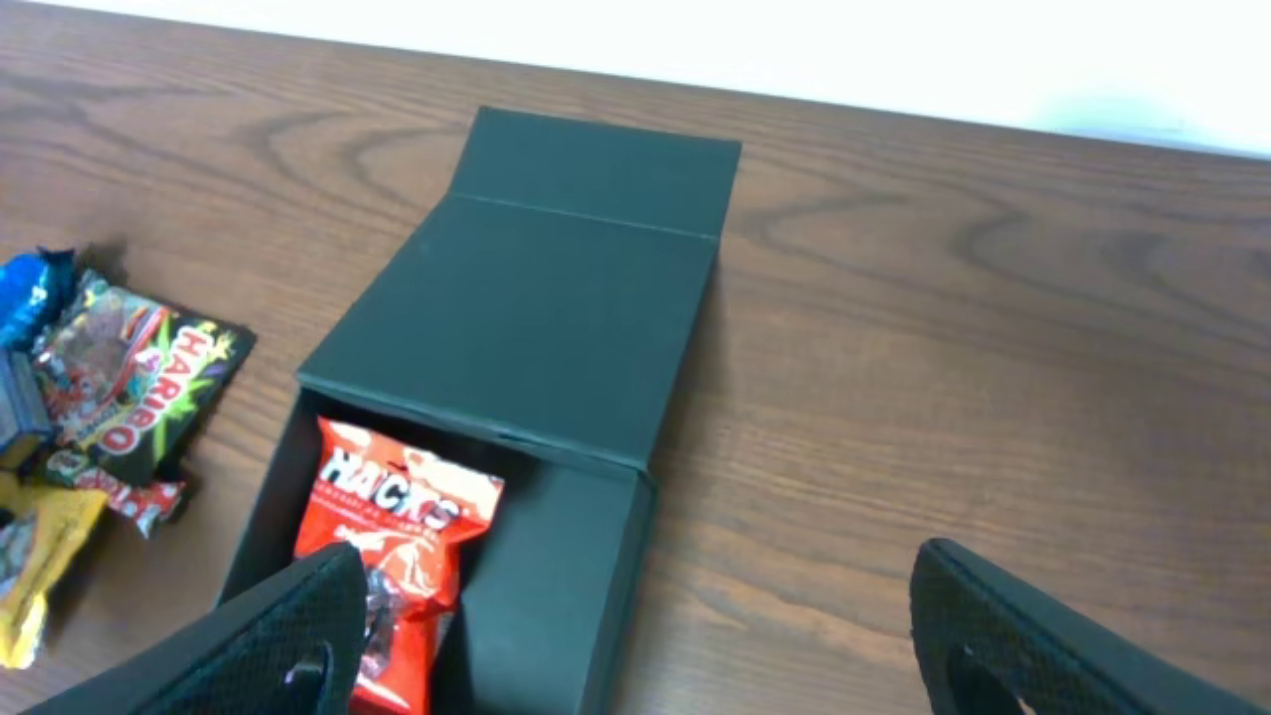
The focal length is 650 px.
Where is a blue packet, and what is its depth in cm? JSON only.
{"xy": [36, 275], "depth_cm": 45.5}
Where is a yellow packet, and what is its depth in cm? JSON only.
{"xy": [54, 513], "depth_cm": 40.8}
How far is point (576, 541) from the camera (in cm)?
38.5
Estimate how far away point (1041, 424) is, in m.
0.371
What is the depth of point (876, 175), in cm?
43.2
